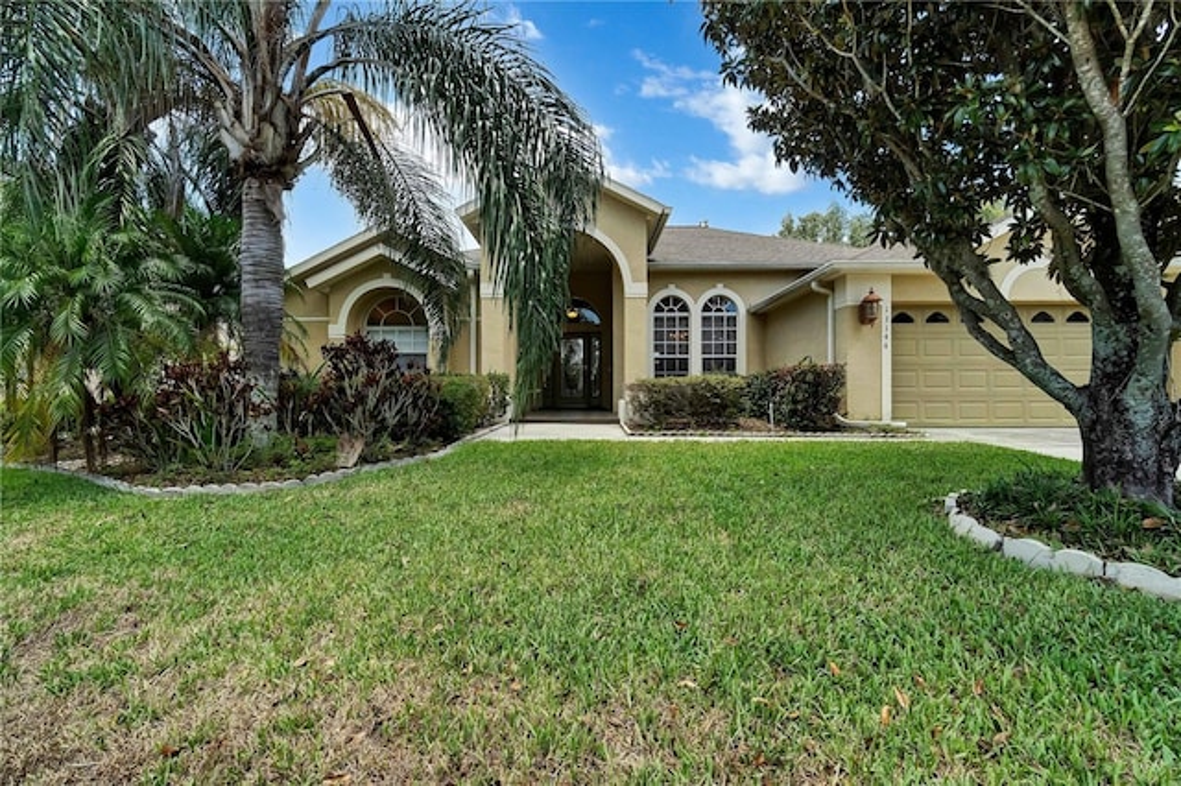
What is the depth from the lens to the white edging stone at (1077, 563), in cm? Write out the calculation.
Opposite edges: (1052, 558), (1104, 568)
Physical size across the line of sight ≈ 34.3 cm
Apparent size = √((1104 − 1052)² + (568 − 558)²) = 53 px
Focal length ≈ 570 px
Distance from the camera = focal length × physical size / apparent size = 570 × 34.3 / 53 = 368.9 cm
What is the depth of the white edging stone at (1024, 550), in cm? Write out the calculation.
Opposite edges: (1002, 543), (1052, 559)
Physical size across the line of sight ≈ 36.1 cm
Apparent size = √((1052 − 1002)² + (559 − 543)²) = 52 px
Distance from the camera = focal length × physical size / apparent size = 570 × 36.1 / 52 = 395.7 cm
